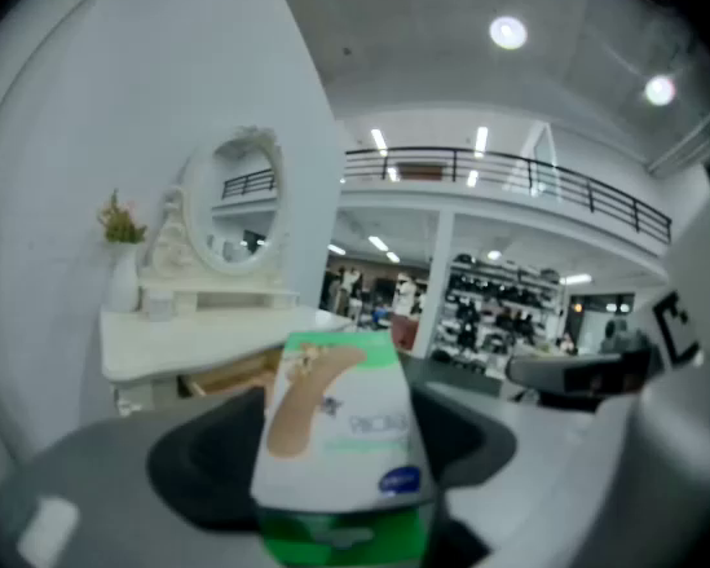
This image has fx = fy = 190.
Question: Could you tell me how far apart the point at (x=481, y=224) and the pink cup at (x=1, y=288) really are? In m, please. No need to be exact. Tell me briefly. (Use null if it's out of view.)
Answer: null

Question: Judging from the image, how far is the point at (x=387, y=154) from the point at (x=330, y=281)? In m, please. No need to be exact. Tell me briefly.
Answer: Straight line: 3.4 meters.

